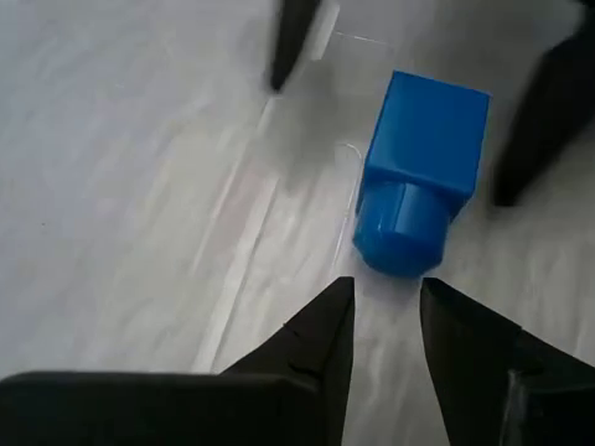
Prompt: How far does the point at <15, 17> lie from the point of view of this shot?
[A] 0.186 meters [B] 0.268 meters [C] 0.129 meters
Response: A

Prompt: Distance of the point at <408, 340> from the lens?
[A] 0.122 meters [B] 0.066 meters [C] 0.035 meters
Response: A

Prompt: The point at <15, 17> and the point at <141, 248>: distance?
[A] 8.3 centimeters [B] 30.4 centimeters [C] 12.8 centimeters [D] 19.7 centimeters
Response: C

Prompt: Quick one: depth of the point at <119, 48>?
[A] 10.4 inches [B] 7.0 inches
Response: B

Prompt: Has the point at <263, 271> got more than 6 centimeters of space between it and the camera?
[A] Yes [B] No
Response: A

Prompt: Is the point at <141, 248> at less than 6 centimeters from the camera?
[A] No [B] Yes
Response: A

